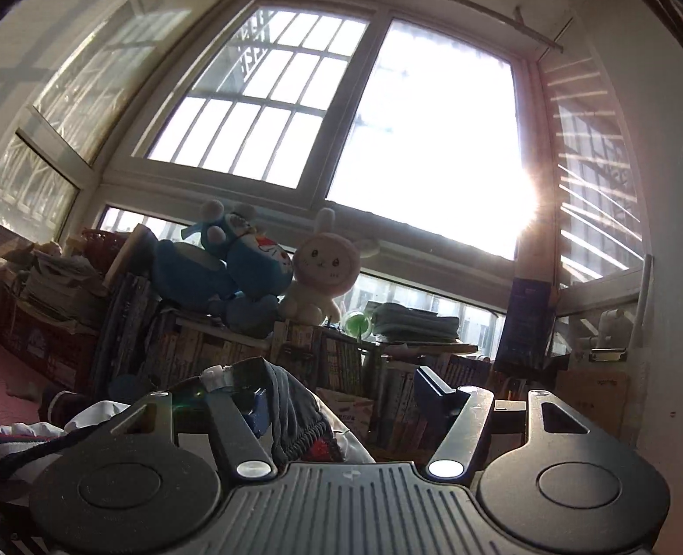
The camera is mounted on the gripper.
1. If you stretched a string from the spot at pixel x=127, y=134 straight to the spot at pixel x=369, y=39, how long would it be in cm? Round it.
100
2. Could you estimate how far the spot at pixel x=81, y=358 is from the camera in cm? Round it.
50
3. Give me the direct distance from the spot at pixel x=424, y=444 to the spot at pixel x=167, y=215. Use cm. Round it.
86
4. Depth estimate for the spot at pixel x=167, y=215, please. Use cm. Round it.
82
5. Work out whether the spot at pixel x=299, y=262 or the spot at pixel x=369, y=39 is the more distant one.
spot at pixel x=369, y=39
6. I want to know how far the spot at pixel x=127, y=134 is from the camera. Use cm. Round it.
84
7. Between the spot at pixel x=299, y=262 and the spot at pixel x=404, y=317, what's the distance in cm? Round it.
26
